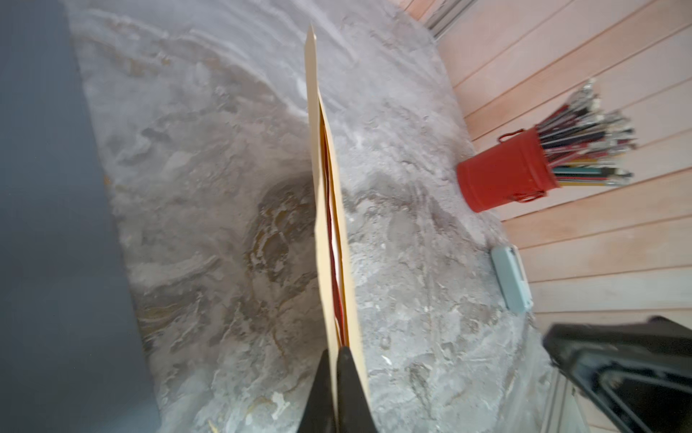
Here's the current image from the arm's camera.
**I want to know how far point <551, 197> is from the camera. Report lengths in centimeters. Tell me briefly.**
The range from the camera to point <551, 197> is 48.1 centimeters.

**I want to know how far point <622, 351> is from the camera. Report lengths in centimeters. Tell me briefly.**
The range from the camera to point <622, 351> is 11.7 centimeters.

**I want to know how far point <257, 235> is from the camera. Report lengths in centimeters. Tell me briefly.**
The range from the camera to point <257, 235> is 17.0 centimeters.

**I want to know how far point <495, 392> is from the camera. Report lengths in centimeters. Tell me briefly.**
The range from the camera to point <495, 392> is 31.1 centimeters.

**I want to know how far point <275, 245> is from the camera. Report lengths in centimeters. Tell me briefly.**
The range from the camera to point <275, 245> is 17.7 centimeters.

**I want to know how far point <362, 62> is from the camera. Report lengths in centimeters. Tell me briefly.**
The range from the camera to point <362, 62> is 31.7 centimeters.

